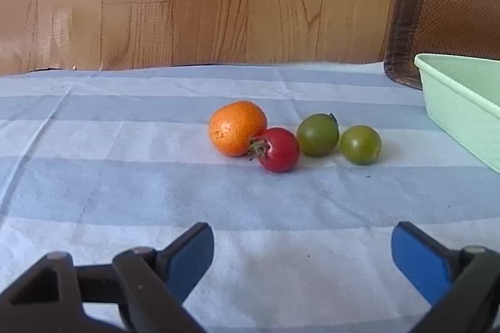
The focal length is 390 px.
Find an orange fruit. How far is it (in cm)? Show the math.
Position in the image: (241, 120)
Edges: (217, 149), (253, 103)
Size in pixels = sqrt((253 - 217)^2 + (149 - 103)^2) = 58 px
True size ≈ 3.8 cm
Depth = focal length * true size / size in pixels = 390 * 3.8 / 58 = 25.6 cm
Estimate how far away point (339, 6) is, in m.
0.464
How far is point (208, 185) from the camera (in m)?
0.228
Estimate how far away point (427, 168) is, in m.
0.277
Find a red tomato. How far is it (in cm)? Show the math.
Position in the image: (276, 148)
Edges: (262, 132), (293, 167)
Size in pixels = sqrt((293 - 262)^2 + (167 - 132)^2) = 47 px
True size ≈ 2.9 cm
Depth = focal length * true size / size in pixels = 390 * 2.9 / 47 = 24.1 cm
